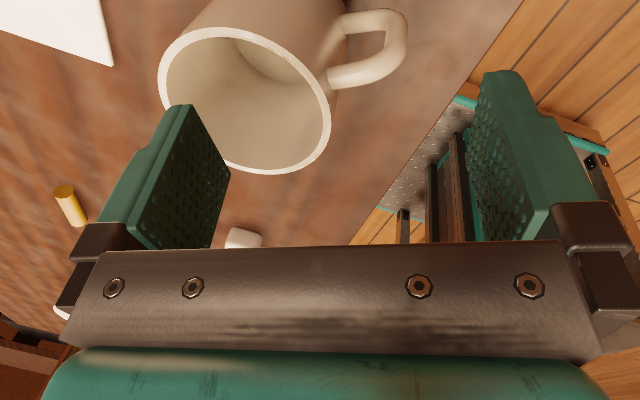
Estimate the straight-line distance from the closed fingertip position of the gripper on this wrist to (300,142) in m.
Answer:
0.085

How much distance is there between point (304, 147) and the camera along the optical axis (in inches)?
8.04

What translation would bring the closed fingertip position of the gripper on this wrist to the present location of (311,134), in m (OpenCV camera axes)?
(-0.011, -0.014, 0.078)

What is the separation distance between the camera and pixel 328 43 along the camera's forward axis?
0.577ft

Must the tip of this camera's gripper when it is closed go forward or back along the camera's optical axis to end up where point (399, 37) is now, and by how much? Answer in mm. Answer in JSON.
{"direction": "forward", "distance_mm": 36}

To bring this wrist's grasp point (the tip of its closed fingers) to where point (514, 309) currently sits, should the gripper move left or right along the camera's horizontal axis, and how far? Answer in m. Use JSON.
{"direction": "right", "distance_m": 0.026}

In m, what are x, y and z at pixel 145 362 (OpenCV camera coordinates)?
(-0.031, 0.029, 0.062)

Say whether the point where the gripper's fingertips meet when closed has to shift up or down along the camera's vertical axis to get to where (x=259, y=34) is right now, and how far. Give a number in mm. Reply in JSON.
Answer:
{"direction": "up", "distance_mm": 42}

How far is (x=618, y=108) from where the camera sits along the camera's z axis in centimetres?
103.1

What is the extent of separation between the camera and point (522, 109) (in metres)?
0.092

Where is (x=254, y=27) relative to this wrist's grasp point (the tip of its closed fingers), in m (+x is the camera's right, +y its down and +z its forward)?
(-0.033, -0.046, 0.016)

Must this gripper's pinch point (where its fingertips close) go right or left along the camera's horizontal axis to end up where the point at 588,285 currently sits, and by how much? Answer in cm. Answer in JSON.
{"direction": "right", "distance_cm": 4.3}

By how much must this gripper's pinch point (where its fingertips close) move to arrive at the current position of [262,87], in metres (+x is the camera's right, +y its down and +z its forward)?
(-0.047, -0.055, 0.122)

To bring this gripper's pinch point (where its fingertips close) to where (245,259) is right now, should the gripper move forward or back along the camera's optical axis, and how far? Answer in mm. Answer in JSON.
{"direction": "back", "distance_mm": 58}

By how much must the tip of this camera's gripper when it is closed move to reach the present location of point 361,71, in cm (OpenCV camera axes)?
(1.3, -3.4, 3.1)

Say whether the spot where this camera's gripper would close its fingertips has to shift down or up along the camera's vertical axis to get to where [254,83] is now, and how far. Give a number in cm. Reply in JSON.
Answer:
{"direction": "up", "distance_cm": 5.7}

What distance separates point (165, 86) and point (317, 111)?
0.289 feet

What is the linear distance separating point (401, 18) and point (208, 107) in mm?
119

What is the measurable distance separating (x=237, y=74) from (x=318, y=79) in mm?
105

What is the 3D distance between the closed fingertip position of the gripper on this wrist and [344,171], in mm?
205
